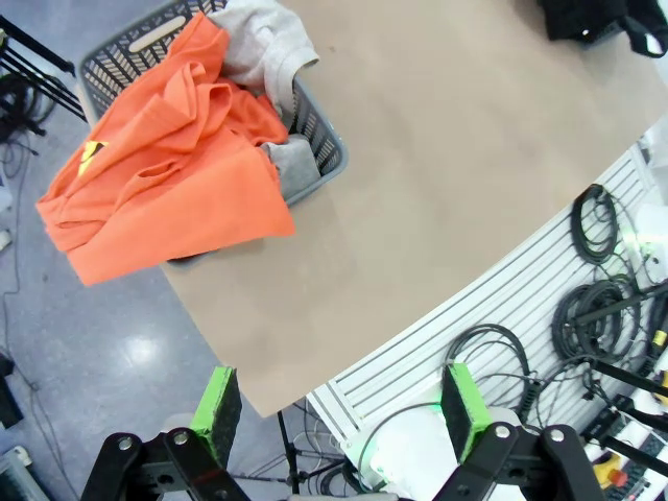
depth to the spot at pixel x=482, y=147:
54.4 centimetres
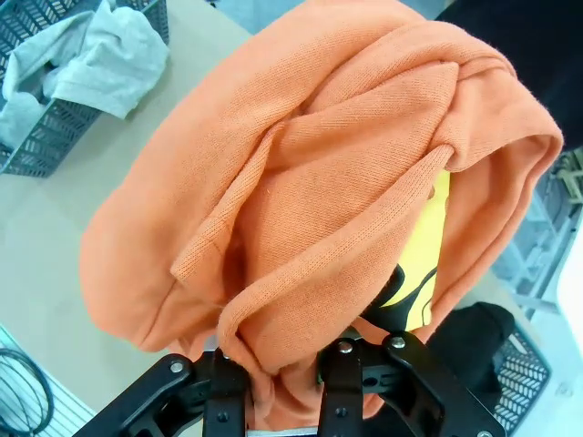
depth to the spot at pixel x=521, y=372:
47.7 centimetres
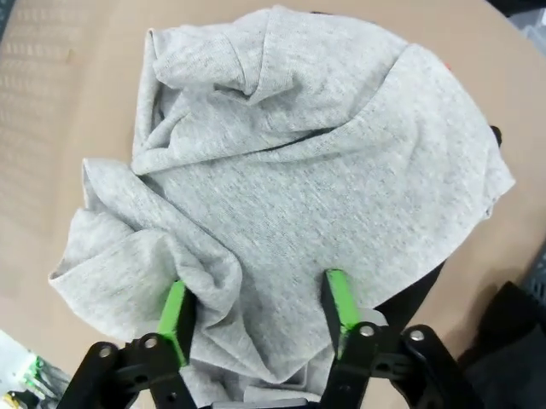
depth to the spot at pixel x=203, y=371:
15.3 centimetres
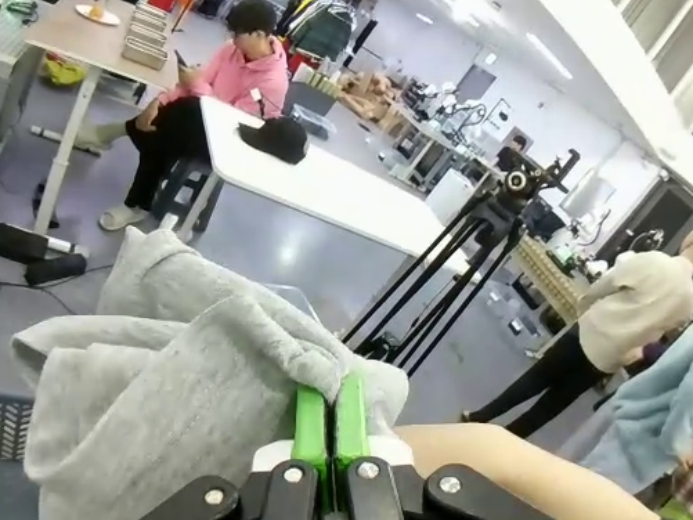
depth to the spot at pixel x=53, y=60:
268.0 centimetres
